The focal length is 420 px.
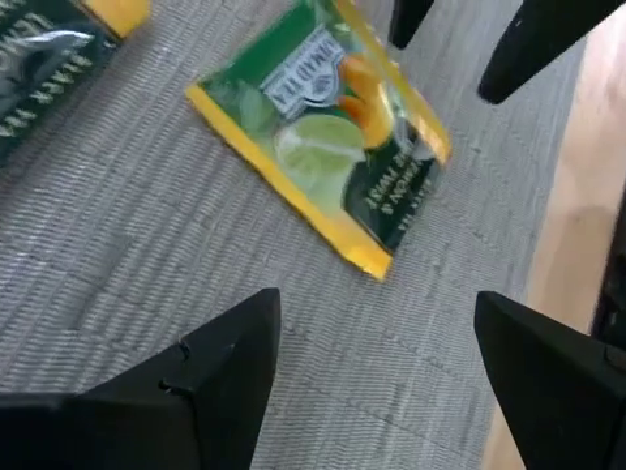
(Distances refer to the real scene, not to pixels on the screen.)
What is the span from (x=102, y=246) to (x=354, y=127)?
8.1cm

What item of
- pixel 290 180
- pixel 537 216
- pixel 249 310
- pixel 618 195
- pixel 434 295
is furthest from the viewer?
pixel 618 195

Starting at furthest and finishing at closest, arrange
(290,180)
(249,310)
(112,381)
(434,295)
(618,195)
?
(618,195), (434,295), (290,180), (249,310), (112,381)

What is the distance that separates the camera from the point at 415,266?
0.497ft

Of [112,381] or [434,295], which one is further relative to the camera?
[434,295]

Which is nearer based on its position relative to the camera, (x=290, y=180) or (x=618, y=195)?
(x=290, y=180)

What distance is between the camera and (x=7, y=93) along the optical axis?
3.60 inches

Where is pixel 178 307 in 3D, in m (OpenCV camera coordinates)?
(-0.033, 0.018, 0.108)

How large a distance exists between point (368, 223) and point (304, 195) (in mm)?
25

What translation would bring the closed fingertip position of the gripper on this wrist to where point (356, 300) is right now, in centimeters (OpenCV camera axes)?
(-0.5, 0.2, 2.9)

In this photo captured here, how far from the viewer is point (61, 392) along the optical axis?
0.309ft

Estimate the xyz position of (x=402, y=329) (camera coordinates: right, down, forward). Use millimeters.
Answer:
(32, 33, 147)

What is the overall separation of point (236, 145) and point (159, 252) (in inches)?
1.37

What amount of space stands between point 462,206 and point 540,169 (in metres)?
0.07

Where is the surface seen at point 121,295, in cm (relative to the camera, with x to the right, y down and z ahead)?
(-4.4, 1.4, 10.1)

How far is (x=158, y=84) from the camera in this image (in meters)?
0.11

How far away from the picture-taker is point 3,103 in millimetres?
91

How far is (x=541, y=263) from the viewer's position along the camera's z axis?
0.649 ft

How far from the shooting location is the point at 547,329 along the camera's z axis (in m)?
0.08

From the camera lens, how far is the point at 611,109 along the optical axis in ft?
0.81

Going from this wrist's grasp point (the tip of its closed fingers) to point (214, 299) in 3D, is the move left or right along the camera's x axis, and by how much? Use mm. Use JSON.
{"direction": "left", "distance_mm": 45}

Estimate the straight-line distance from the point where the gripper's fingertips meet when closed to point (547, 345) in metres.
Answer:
0.04

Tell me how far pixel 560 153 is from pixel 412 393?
0.15 meters

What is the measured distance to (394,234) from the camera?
0.471 feet

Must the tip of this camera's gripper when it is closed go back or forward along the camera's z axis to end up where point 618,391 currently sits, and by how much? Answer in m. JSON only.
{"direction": "back", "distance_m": 0.052}

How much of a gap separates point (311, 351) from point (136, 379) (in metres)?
0.07

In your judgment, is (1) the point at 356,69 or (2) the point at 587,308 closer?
(1) the point at 356,69
